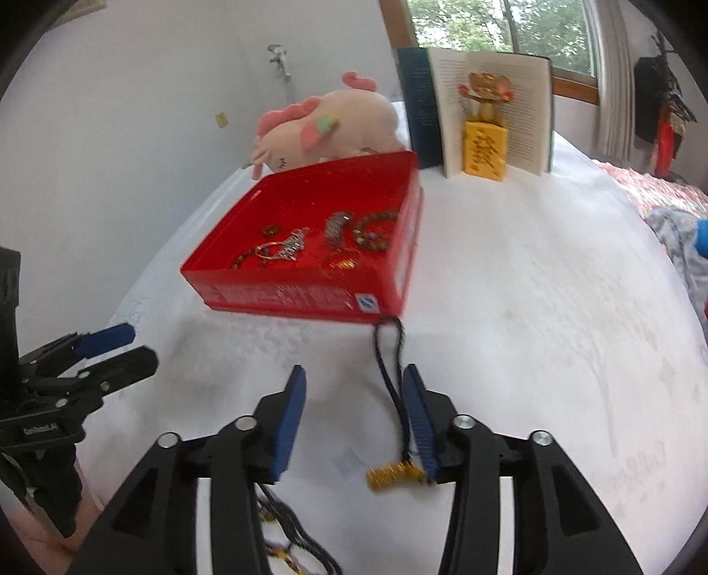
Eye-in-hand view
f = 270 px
**Question:** From this vantage point, how far off is the point at x=398, y=423 in meters? Just the number.
**Answer:** 0.174

**Question:** How far does the point at x=460, y=189 lie from the point of view of this shot in meters? Just the number.
**Answer:** 0.346

**Question:** How far away does the gold coil charm at x=392, y=477 sit from the point where this was shot in meters? Just the number.
**Answer:** 0.147

**Question:** I'm trying to figure out if the yellow figurine block at x=483, y=151 or the point at x=304, y=332 is closer to the camera. Which?
**Answer:** point at x=304, y=332

**Question:** i need the depth for the point at x=243, y=331
I need it in meters. Just the number.
**Answer:** 0.275

**Question:** what depth is the open book at x=527, y=118 at
I need it in meters. Just the number.
**Answer:** 0.272

**Question:** Which of the two, the point at x=268, y=511 or the point at x=410, y=120, is further from the camera?
**Answer:** point at x=410, y=120

**Question:** From this vantage point, how far off is the point at x=220, y=374 in meters? Just the number.
**Answer:** 0.243

